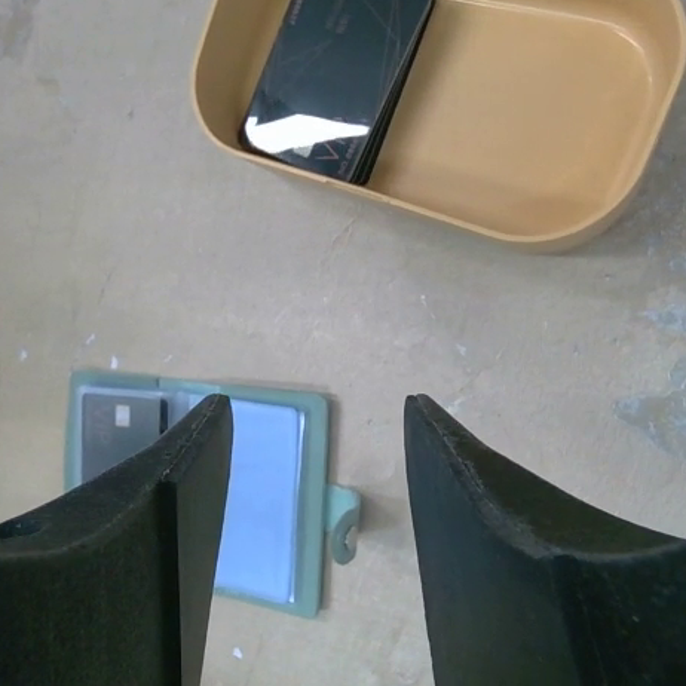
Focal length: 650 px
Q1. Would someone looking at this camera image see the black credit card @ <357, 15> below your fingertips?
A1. No.

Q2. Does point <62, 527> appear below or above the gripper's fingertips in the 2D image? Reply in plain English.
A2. Point <62, 527> appears below the gripper's fingertips in the 2D image.

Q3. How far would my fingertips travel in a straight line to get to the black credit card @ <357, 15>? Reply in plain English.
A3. Straight-line range from the fingertips to the black credit card @ <357, 15>: 19.2 cm.

